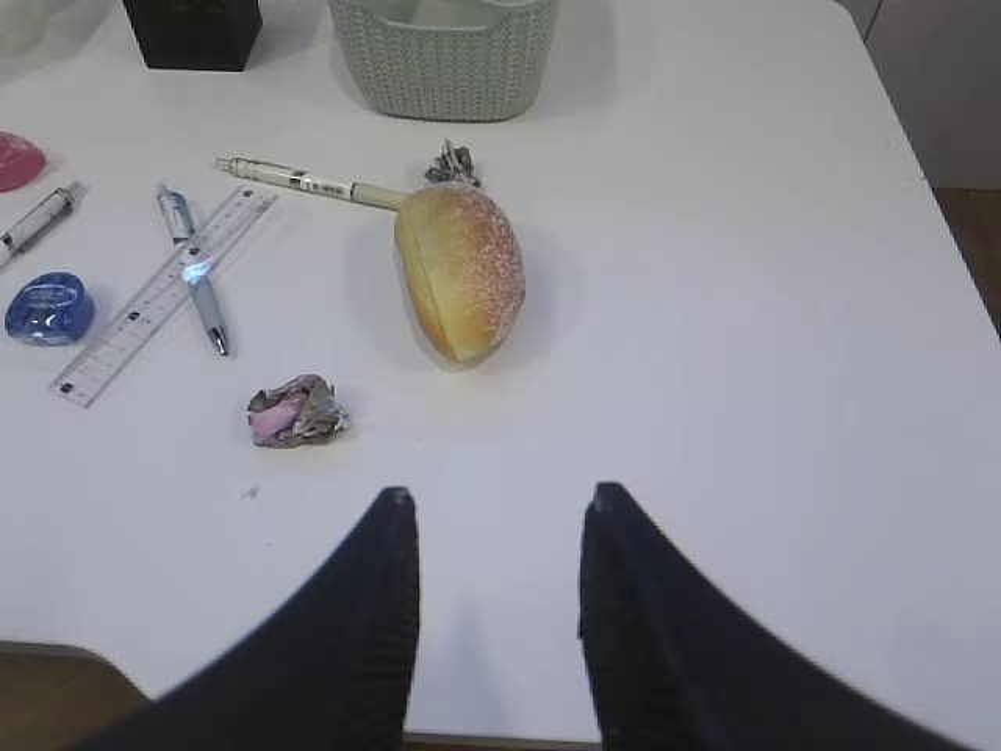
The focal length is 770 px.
- I'd like to know the width of the bread at pixel (457,243). [metres]
= 0.057
- Depth estimate for the bread at pixel (457,243), please. [metres]
= 0.379
- In terms of depth, which comes first from the camera: the ruler at pixel (102,360) or the pen at pixel (175,210)?
= ruler
- How far off is the blue sharpener at pixel (50,312) from whoever took this picture? [metres]
= 0.403
- Measure how far the ruler at pixel (102,360) and the pen at pixel (175,210) are from each other. [metres]
= 0.110
